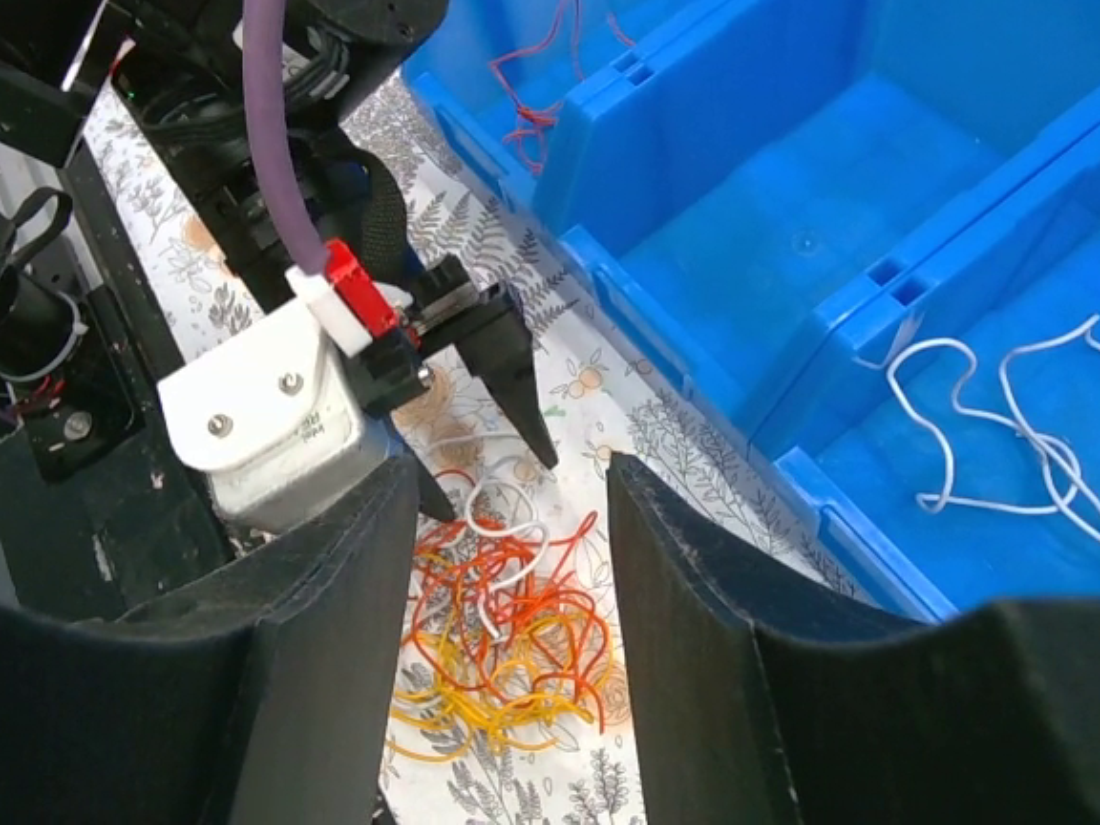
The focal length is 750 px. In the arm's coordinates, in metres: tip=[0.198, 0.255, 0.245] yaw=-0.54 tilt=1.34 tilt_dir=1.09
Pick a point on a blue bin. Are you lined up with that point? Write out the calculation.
Blue bin: pixel (1041, 262)
Going straight down, the gripper lands at: (629, 631)
Offset right in the picture ≈ 0.203 m
Offset up in the picture ≈ 0.152 m
Picture right, in the arm's axes = (cos(yaw), sin(yaw)) = (cos(-0.54), sin(-0.54)) = (0.858, -0.514)
Picture up, in the arm's axes = (-sin(yaw), cos(yaw)) = (0.514, 0.858)
Move = offset right × picture right + offset up × picture up = 0.203 × (0.858, -0.514) + 0.152 × (0.514, 0.858) = (0.252, 0.026) m
Goal = tip + move = (0.198, 0.255) + (0.252, 0.026) = (0.450, 0.281) m
Distance to move = √(0.252² + 0.026²) = 0.253 m
Lined up (within 0.02 m)? 0.253 ≥ 0.02, so no
